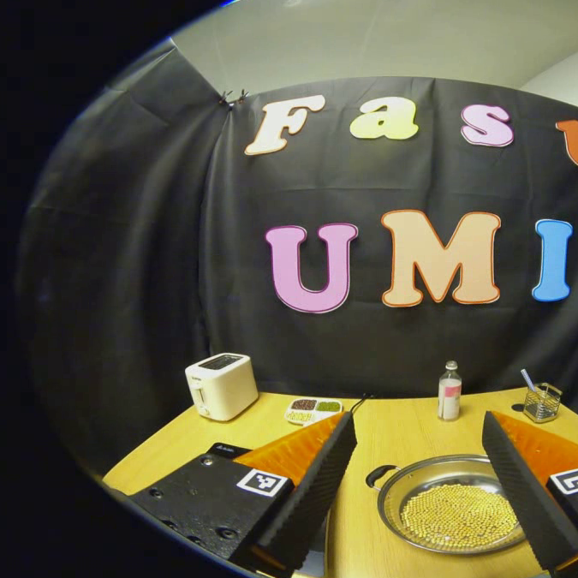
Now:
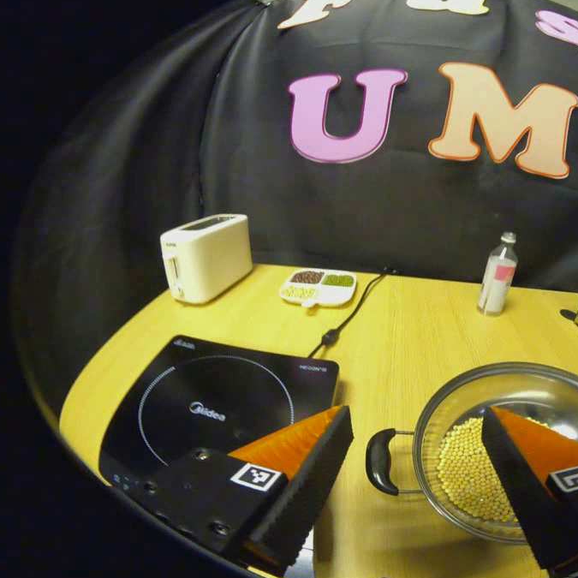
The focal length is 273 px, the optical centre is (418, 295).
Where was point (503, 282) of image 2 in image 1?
[452, 397]
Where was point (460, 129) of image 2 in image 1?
[404, 279]
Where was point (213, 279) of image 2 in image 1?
[232, 405]
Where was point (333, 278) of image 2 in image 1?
[324, 405]
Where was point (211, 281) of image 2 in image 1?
[231, 406]
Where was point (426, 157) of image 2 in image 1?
[382, 306]
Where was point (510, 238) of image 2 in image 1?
[452, 365]
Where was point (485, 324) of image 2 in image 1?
[445, 427]
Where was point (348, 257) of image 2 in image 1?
[333, 385]
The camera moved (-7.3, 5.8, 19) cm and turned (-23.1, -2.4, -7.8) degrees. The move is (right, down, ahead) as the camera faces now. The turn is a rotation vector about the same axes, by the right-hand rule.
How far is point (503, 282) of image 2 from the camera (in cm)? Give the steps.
Same point in image 1: (452, 397)
Lens distortion: too large to triangulate
Estimated depth ~ 53.1 cm
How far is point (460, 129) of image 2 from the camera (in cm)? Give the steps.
Same point in image 1: (404, 279)
Lens distortion: too large to triangulate
Estimated depth ~ 49.3 cm
